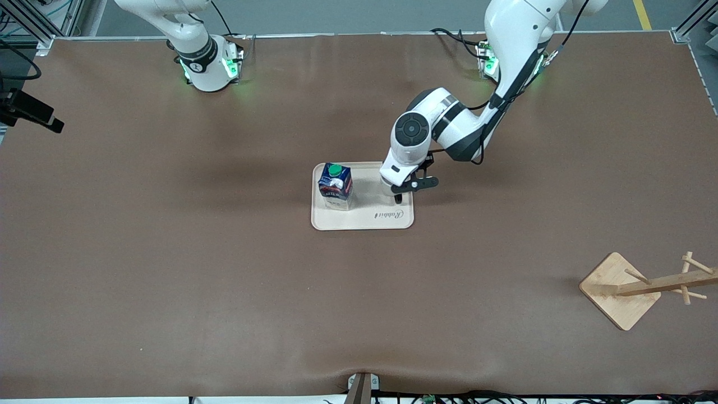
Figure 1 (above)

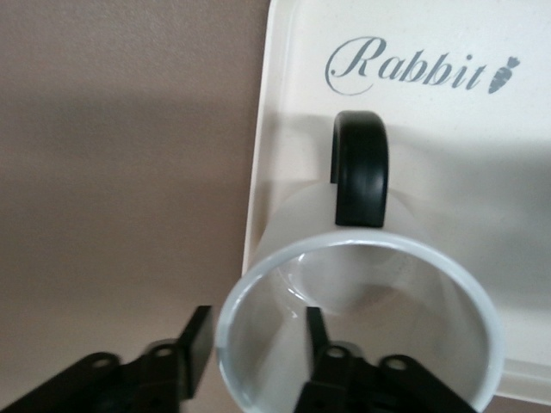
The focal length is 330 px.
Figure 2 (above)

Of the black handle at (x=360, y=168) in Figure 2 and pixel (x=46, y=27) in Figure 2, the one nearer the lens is the black handle at (x=360, y=168) in Figure 2.
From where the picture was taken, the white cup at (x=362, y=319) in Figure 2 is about 19.5 cm away.
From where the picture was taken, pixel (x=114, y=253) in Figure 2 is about 21.4 cm away.
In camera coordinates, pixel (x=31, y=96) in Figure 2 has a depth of 18.7 cm.
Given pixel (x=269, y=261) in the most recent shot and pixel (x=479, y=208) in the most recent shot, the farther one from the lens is pixel (x=479, y=208) in the most recent shot.
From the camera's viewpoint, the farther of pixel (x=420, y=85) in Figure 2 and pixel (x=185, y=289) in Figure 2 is pixel (x=185, y=289) in Figure 2.
